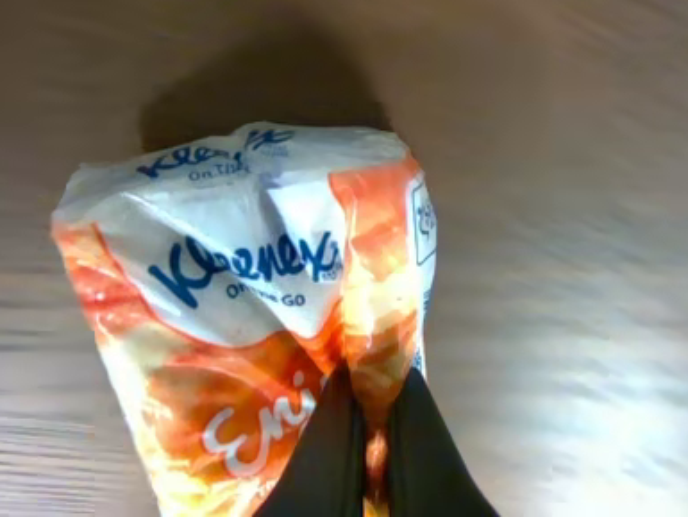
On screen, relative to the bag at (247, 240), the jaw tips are lower.
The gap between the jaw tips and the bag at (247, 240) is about 1.4 inches.
